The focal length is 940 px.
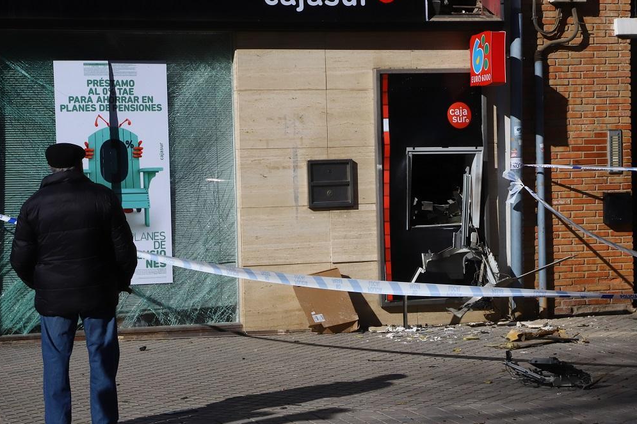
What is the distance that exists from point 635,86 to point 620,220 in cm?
330

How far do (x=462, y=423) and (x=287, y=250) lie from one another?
4.20m

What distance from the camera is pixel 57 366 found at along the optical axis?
567 centimetres

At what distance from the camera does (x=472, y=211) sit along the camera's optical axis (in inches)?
412

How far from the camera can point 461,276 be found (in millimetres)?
10392

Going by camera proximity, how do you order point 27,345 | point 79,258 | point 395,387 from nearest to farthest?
1. point 79,258
2. point 395,387
3. point 27,345

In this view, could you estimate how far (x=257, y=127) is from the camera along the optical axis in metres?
9.92

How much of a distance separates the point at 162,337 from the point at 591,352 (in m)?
4.30

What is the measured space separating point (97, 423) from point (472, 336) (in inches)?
190

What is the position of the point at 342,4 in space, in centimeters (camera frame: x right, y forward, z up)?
(25, 988, 219)

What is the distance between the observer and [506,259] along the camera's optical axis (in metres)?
10.6

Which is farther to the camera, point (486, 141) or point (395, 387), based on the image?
point (486, 141)

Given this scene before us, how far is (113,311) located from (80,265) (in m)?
0.38

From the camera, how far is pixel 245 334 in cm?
995

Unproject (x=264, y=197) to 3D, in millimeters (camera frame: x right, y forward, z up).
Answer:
(-573, 9958, 150)

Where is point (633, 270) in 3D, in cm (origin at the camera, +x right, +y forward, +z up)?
(367, 1092, -68)

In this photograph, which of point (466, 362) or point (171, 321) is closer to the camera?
point (466, 362)

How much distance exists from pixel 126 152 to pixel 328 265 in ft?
8.06

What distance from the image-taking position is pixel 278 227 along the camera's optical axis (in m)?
9.98

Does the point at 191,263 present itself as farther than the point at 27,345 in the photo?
No

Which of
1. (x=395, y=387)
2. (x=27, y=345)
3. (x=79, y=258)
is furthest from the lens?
(x=27, y=345)

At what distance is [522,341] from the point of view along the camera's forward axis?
9.19 metres

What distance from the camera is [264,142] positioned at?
32.6 ft
